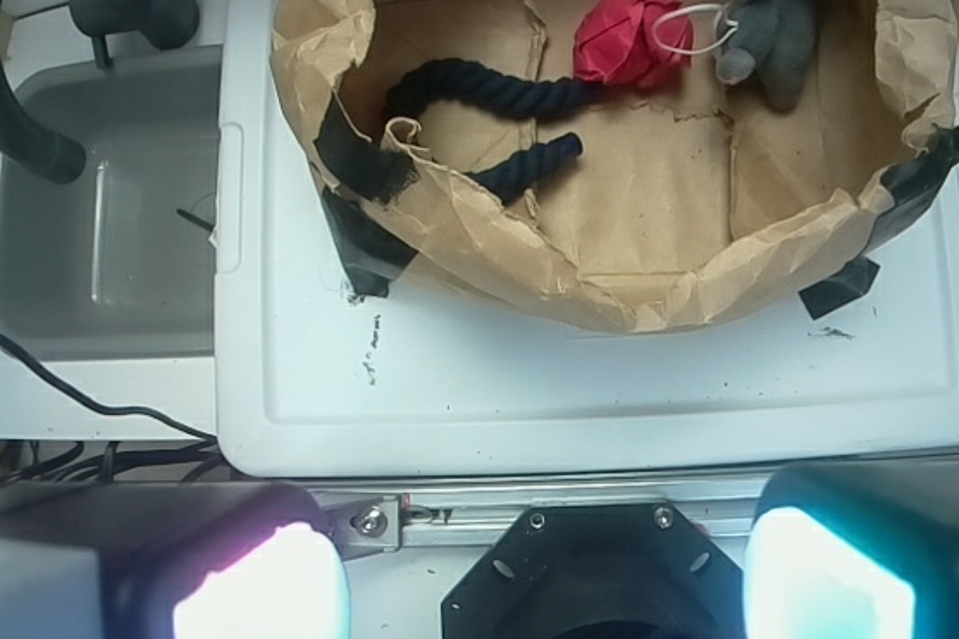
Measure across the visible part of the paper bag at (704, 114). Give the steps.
Actual size ≈ 23.2 cm
Edge pixels: (284, 114), (952, 114)
Size in pixels = 952 - 284 = 668 px
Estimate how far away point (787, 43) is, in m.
0.258
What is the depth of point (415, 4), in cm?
30.4
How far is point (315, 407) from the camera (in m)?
0.288
